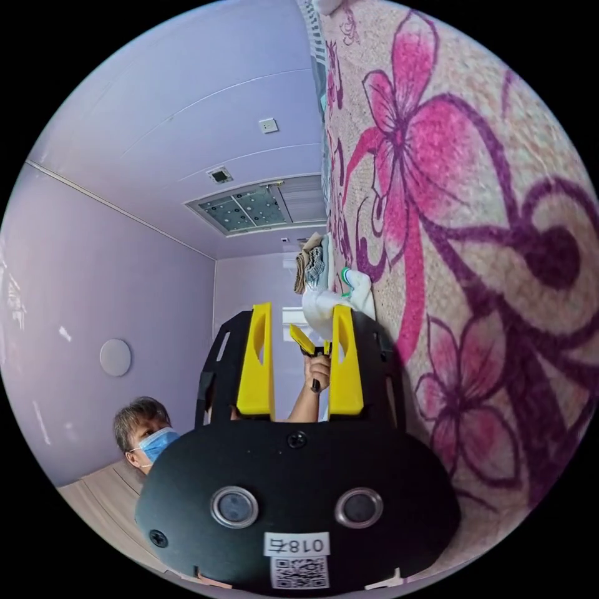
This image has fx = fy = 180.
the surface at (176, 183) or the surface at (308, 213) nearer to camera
surface at (176, 183)

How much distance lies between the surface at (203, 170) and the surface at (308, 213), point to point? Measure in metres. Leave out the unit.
1.19

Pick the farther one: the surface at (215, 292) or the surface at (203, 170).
surface at (215, 292)

